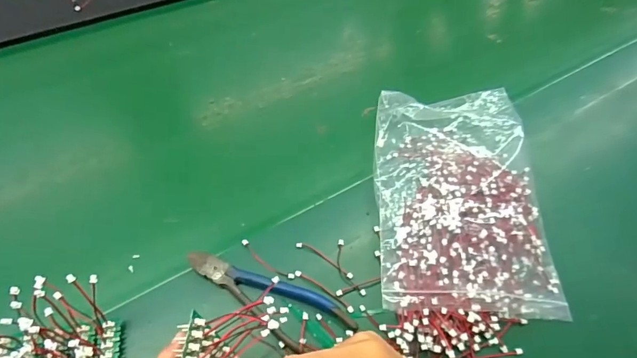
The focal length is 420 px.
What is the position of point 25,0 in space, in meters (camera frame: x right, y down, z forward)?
(-0.404, -0.247, 0.574)

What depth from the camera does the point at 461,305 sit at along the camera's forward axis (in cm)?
33.5

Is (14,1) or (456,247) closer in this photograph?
(456,247)

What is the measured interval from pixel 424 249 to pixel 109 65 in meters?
0.411

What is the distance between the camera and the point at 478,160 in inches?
16.45

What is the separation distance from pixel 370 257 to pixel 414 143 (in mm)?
147

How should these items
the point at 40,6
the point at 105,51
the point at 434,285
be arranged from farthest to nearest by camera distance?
the point at 40,6 → the point at 105,51 → the point at 434,285

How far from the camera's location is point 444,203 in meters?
0.372

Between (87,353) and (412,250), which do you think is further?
(412,250)

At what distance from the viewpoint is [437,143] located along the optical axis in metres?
0.447

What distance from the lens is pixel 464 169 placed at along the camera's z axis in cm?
41.6

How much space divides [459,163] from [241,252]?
0.760 feet

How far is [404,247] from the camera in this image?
14.43 inches

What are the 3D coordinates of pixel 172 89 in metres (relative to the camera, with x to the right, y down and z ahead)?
(-0.178, -0.109, 0.507)

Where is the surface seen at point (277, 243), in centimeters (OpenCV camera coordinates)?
(-3.7, 5.8, 37.5)

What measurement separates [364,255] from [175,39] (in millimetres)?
365

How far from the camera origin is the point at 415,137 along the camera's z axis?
18.07 inches

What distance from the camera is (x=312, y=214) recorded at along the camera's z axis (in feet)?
1.312

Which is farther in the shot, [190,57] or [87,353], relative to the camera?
[190,57]

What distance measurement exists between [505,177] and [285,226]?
0.724 feet

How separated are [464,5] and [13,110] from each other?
63.8 centimetres

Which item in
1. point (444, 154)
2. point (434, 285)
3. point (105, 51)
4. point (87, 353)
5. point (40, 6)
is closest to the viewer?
point (87, 353)

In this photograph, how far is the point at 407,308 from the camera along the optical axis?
338 mm
